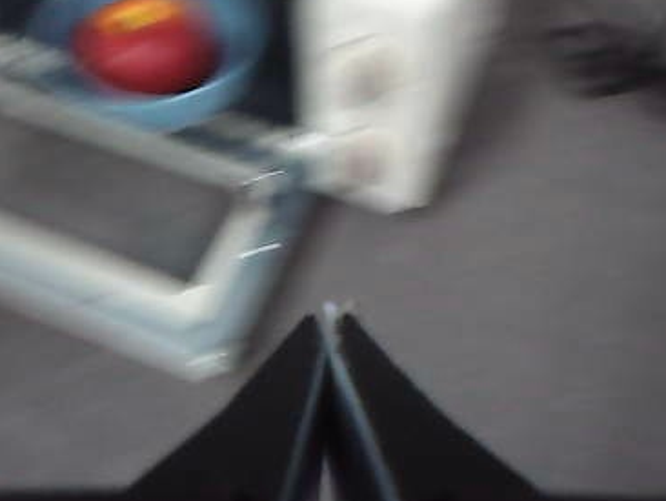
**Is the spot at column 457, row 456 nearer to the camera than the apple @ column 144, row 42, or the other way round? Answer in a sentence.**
Between the apple @ column 144, row 42 and the spot at column 457, row 456, the one closer to the camera is the spot at column 457, row 456.

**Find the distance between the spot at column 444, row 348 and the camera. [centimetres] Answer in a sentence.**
The z-distance from the camera to the spot at column 444, row 348 is 52.1 cm.

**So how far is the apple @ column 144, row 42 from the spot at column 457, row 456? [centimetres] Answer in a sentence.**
A straight line from the apple @ column 144, row 42 to the spot at column 457, row 456 would be 40.0 cm long.

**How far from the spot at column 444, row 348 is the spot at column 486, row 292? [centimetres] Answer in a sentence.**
Measured in 3D, the distance from the spot at column 486, row 292 to the spot at column 444, row 348 is 5.1 cm.

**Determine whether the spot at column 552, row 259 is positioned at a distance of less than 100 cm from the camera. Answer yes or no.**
Yes

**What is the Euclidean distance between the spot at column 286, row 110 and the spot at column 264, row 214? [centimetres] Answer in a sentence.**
The distance separating the spot at column 286, row 110 and the spot at column 264, row 214 is roughly 6.8 cm.

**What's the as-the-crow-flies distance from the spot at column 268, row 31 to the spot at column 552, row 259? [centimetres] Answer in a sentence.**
Taking depth into account, the spot at column 268, row 31 and the spot at column 552, row 259 are 24.4 cm apart.

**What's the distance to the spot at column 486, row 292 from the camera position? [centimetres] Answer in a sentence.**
The picture puts the spot at column 486, row 292 at a depth of 54.4 cm.

